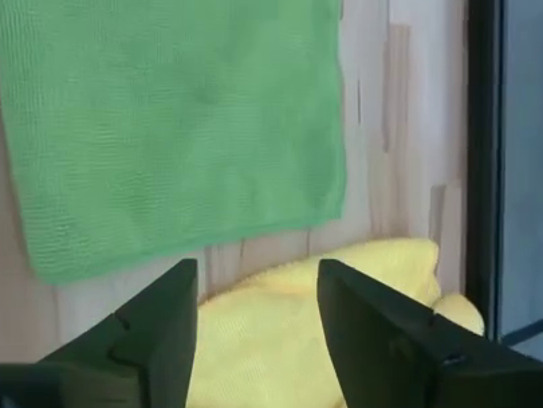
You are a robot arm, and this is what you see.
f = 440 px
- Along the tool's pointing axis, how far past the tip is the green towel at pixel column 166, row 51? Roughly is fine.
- 13 centimetres ahead.
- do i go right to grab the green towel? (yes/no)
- no
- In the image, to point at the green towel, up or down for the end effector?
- Up in the wrist-cam view.
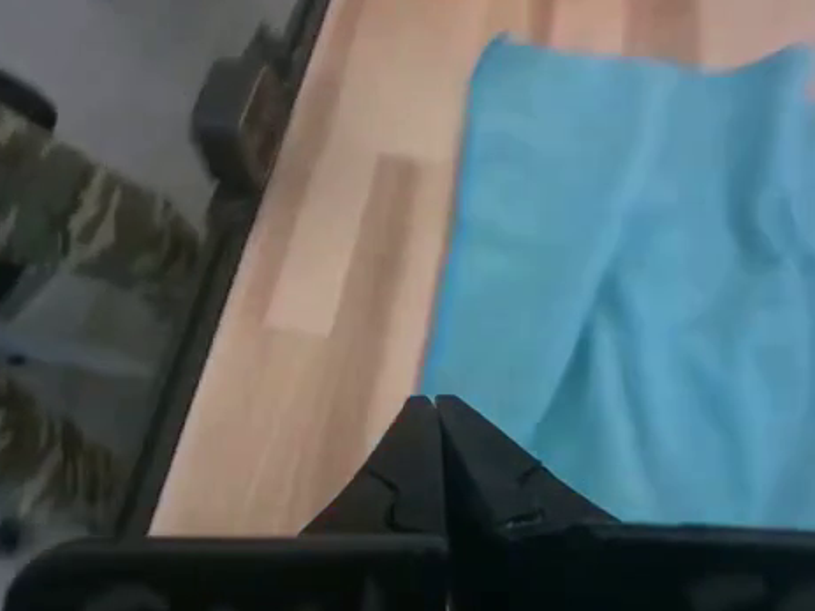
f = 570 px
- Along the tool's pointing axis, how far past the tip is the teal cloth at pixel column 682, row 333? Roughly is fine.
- 16 centimetres ahead.
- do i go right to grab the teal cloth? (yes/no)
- yes
